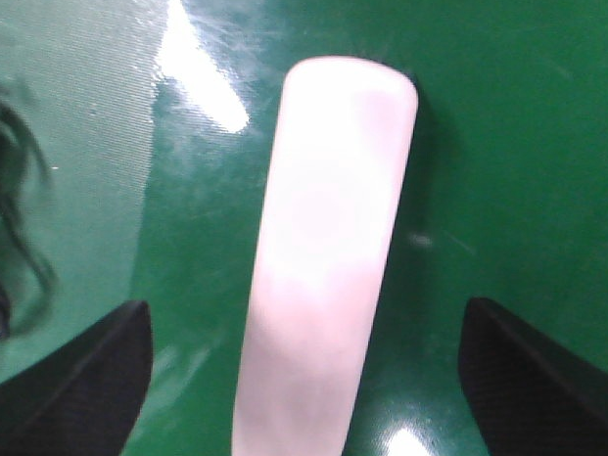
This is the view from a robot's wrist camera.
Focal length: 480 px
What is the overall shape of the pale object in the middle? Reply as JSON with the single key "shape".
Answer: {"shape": "elongated strip with a rounded end"}
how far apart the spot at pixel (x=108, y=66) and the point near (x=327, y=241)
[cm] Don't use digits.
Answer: twelve centimetres
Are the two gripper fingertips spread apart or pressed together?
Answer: Spread apart
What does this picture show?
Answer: A long, pale pinkish-white object lies on a shiny dark green surface, with two blurry dark gripper fingertips at the lower left and right.
